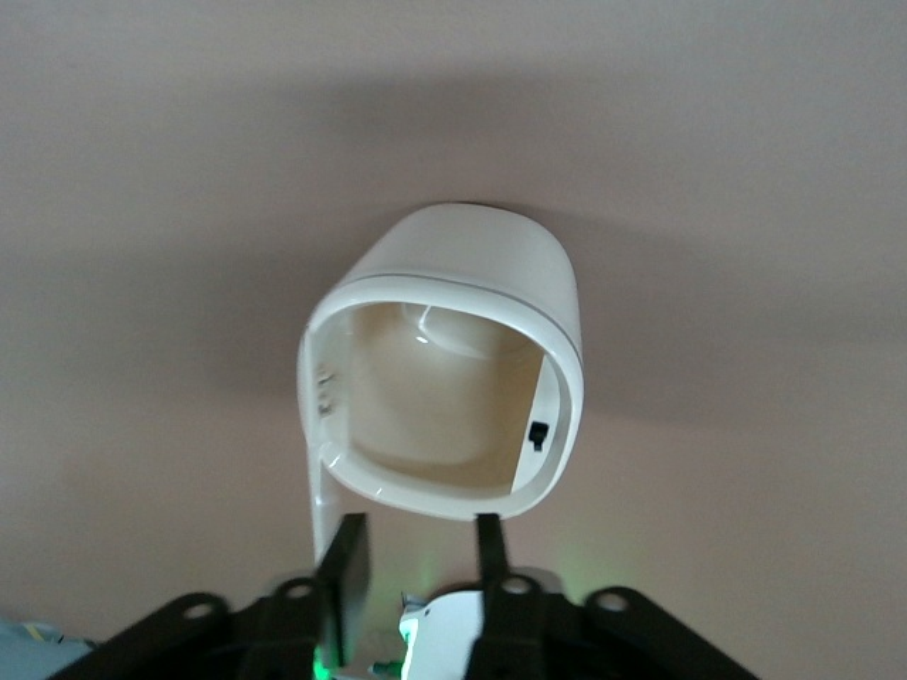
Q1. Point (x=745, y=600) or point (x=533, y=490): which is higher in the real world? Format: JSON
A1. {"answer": "point (x=533, y=490)"}

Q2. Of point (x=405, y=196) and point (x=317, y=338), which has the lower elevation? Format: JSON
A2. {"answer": "point (x=405, y=196)"}

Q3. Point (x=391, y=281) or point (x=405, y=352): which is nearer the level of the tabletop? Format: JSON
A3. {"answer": "point (x=405, y=352)"}

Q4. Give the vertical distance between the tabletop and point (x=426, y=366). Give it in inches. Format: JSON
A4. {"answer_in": 0.8}

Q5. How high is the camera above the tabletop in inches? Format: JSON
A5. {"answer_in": 12.8}

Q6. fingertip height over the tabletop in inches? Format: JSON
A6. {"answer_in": 8.9}

